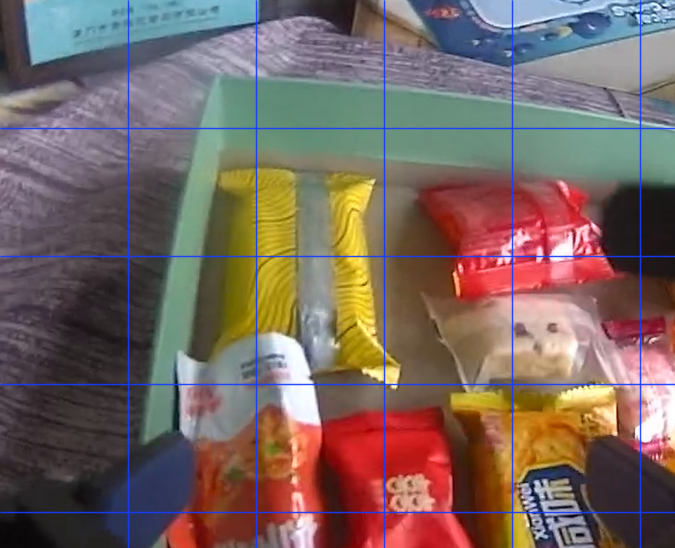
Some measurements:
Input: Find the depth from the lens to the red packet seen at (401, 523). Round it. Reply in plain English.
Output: The distance between the lens and the red packet seen at (401, 523) is 19 cm.
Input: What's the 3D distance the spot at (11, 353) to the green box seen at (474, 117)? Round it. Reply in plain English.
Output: In the real scene, the spot at (11, 353) and the green box seen at (474, 117) are separated by 21 cm, point to point.
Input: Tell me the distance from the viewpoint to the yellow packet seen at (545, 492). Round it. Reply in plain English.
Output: Judging by eye, the yellow packet seen at (545, 492) is 20 cm from the camera.
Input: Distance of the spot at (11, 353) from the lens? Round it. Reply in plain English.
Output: The depth at the spot at (11, 353) is 22 cm.
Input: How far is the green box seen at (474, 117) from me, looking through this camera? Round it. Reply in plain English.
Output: From where the picture was taken, the green box seen at (474, 117) is about 28 cm away.
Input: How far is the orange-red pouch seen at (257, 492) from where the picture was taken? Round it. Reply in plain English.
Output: The orange-red pouch seen at (257, 492) is at a depth of 19 cm.
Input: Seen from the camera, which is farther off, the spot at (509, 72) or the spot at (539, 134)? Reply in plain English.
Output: Between the spot at (509, 72) and the spot at (539, 134), the object deeper in the scene is the spot at (509, 72).
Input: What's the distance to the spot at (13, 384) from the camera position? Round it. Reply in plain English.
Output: The photo places the spot at (13, 384) at a depth of 22 cm.
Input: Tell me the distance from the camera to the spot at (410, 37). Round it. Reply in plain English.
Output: Seen from the camera, the spot at (410, 37) lies at a depth of 39 cm.
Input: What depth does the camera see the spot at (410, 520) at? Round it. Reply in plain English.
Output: The spot at (410, 520) appears at a camera distance of 19 cm.
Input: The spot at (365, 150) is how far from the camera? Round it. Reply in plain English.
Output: Seen from the camera, the spot at (365, 150) lies at a depth of 30 cm.
